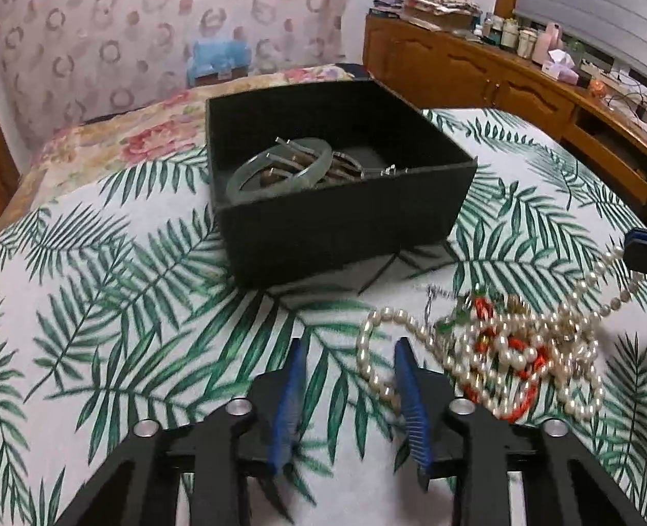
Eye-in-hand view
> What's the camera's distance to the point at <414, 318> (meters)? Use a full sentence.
The distance from the camera to the point at <414, 318> is 0.151 m.
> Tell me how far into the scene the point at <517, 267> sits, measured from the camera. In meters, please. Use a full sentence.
The camera sees the point at <517, 267> at a depth of 0.173 m.
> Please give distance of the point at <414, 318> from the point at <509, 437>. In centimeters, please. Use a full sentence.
The segment joining the point at <414, 318> and the point at <509, 437> has a length of 9.3 cm.
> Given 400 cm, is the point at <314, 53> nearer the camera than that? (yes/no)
yes
